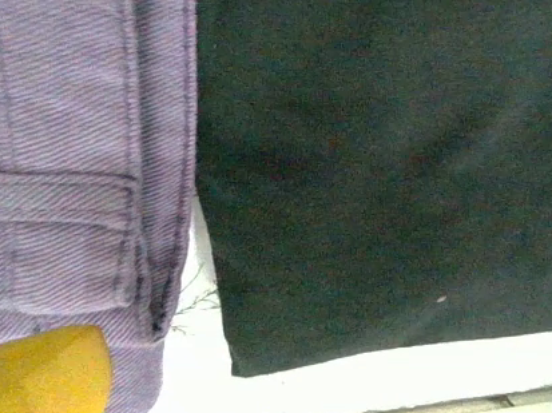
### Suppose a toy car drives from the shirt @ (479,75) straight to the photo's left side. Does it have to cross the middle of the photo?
Yes

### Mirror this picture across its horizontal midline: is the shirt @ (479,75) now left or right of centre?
Right

